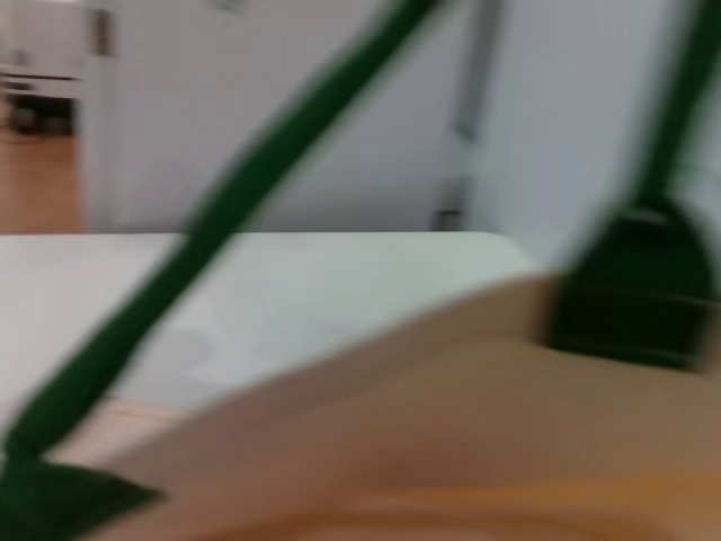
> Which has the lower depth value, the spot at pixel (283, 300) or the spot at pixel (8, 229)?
The spot at pixel (283, 300)
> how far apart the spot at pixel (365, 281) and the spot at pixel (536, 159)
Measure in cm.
Around 23.6 cm
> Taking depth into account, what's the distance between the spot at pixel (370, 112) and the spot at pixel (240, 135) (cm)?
Around 14.4 cm
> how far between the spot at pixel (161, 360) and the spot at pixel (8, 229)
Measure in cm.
Around 229.8 cm
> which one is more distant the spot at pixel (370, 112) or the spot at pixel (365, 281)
The spot at pixel (370, 112)
